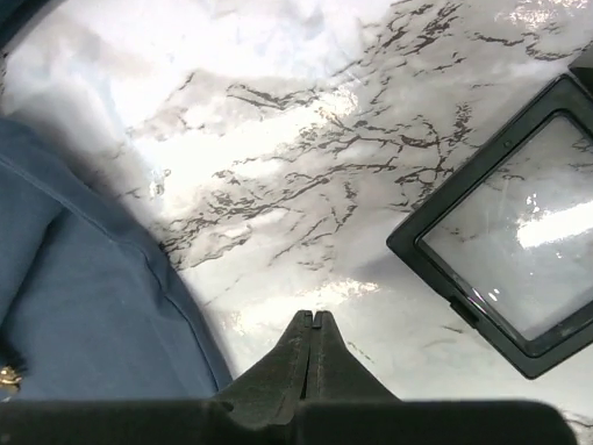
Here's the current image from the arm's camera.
The sideways correction needed to align the end effector with the black-framed box located at 566,227 is seventy-nine millimetres right.
The image puts the black-framed box located at 566,227 at a depth of one hundred forty-one millimetres.
